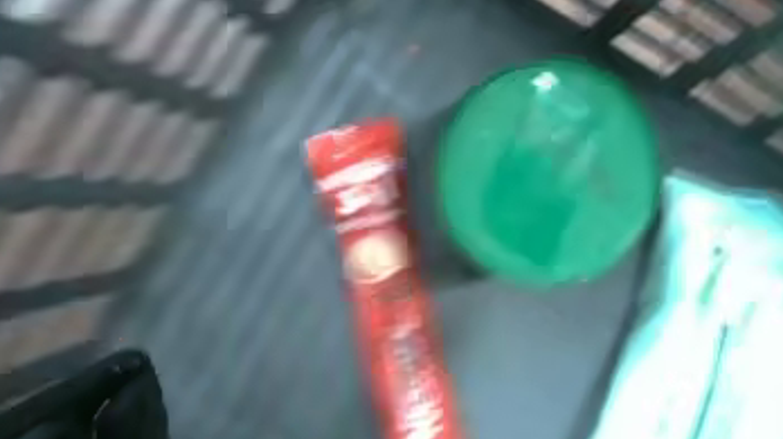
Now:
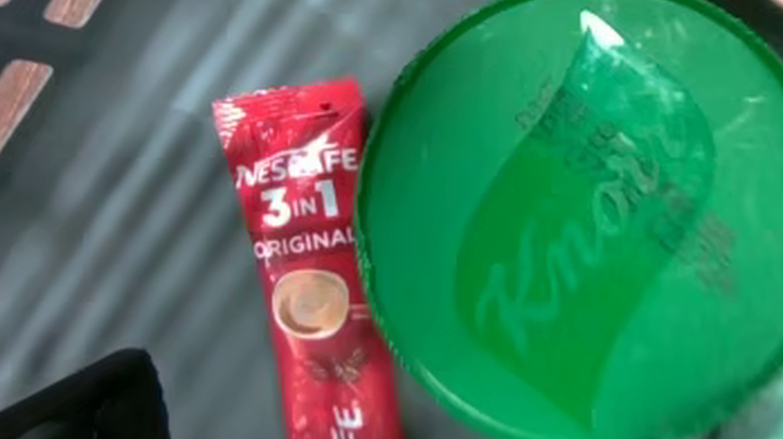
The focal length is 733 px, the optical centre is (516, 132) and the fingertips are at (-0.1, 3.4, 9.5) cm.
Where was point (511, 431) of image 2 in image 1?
[513, 274]
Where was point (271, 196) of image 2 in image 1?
[342, 196]
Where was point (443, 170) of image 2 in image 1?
[475, 154]
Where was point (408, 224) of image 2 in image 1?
[460, 180]
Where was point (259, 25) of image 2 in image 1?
[326, 91]
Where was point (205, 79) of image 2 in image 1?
[295, 127]
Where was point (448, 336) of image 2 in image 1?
[480, 234]
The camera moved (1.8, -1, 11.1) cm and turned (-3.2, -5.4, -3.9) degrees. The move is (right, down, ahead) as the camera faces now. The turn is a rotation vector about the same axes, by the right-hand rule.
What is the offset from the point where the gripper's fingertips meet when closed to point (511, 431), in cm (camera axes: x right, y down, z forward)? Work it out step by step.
Same point in image 1: (513, 274)
Lens distortion: small
Without the rotation = (513, 274) rotated by (3.2, 5.4, 3.9) degrees = (574, 234)
Shift in y = 234 - 431 = -197 px
Pixels from centre = 234 - 132 = 102 px
Depth = (focal length * move down - pixels from centre * move ahead) / shift = (733 * (-1) - 102 * 11.1) / (-197) = (-733 - 1132.2) / (-197) = -1865.2 / (-197) = 9.5 cm
Right of the camera = (x - centre x) * depth / focal length = (511 - 516) * 9.5 / 733 = -0.1 cm
Down from the camera = (y - centre y) * depth / focal length = (431 - 132) * 9.5 / 733 = 3.9 cm
From the fingertips = (right, down, depth) - fingertips = (-0.1, 3.9, 9.5) - (-0.1, 3.4, 9.5) = (0.0, 0.5, 0.0) cm
Between the fingers? yes
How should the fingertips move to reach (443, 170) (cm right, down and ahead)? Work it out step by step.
Same point in image 1: (475, 154)
Lens distortion: small
Without the rotation = (475, 154) rotated by (3.2, 5.4, 3.9) degrees = (544, 113)
Shift in x = 544 - 443 = 101 px
Pixels from centre = 544 - 516 = 28 px
Depth = (focal length * move right - pixels from centre * move ahead) / shift = (733 * 1.8 - 28 * 11.1) / 101 = (1319.4 - 310.8) / 101 = 1008.6 / 101 = 10.0 cm
Right of the camera = (x - centre x) * depth / focal length = (443 - 516) * 10.0 / 733 = -1.0 cm
Down from the camera = (y - centre y) * depth / focal length = (170 - 132) * 10.0 / 733 = 0.5 cm
From the fingertips = (right, down, depth) - fingertips = (-1.0, 0.5, 10.0) - (-0.1, 3.4, 9.5) = (-0.9, -2.9, 0.5) cm
Between the fingers? no
